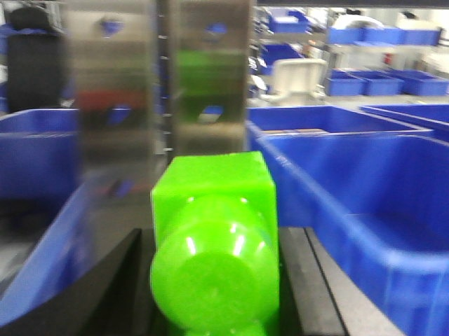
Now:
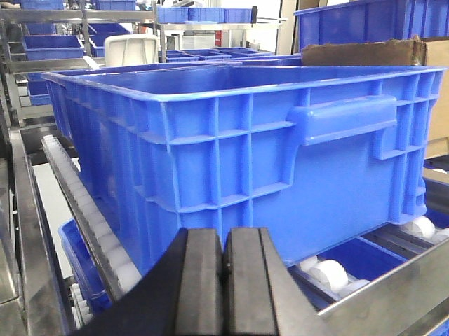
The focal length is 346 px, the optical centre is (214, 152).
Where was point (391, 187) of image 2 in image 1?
out of view
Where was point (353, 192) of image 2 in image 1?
out of view
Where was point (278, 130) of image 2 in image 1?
out of view
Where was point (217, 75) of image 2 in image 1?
[401, 144]
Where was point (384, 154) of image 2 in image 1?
out of view
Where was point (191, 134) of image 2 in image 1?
[406, 293]
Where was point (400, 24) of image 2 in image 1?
out of view
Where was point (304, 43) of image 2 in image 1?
out of view
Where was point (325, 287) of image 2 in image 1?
out of view
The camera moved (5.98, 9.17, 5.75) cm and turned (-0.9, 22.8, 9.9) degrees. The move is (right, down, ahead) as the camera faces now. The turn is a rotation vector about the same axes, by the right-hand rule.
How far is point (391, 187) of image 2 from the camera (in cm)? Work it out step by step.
In image 1: out of view, so can't triangulate
Depth ≈ 35.3 cm
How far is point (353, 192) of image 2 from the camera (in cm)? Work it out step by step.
In image 1: out of view, so can't triangulate
Depth ≈ 32.5 cm
